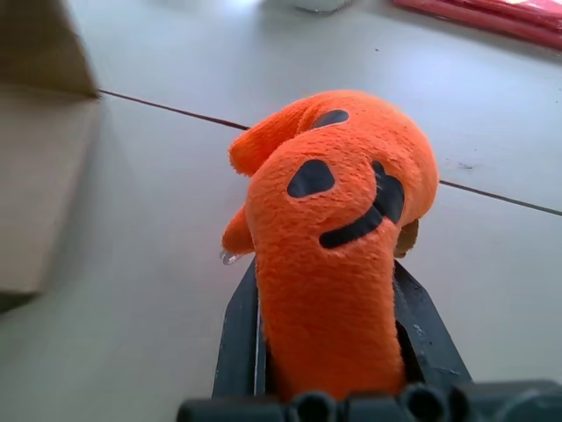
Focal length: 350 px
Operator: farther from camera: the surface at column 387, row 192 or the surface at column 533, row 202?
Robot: the surface at column 533, row 202
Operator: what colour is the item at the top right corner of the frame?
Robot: Red
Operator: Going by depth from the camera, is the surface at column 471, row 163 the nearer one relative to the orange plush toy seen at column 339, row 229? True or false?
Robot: false
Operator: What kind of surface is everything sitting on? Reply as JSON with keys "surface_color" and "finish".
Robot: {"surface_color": "white", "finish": "smooth"}
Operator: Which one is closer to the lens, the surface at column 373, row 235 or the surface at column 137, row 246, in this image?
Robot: the surface at column 373, row 235
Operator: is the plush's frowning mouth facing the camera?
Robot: The mouth is smiling, not frowning.
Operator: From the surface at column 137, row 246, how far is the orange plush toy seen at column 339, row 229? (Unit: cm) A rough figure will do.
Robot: 10cm
